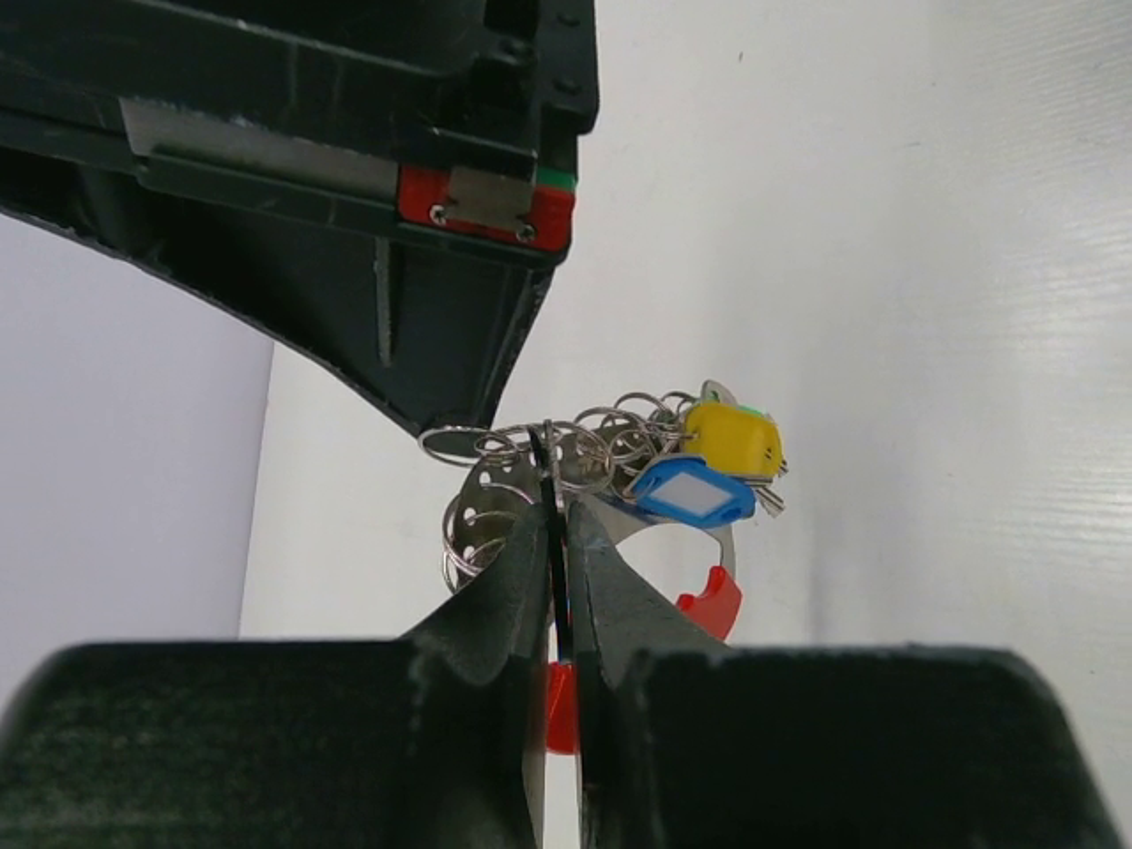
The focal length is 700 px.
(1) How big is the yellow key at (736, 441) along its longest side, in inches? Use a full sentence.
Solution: In the real world, the longest dimension of the yellow key at (736, 441) is about 1.1 inches.
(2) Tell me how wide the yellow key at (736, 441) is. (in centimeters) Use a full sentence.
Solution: The width across the yellow key at (736, 441) works out to 1.8 centimeters.
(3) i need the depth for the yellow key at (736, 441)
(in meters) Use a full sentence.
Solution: Measured from the camera, the yellow key at (736, 441) is 0.185 meters away.
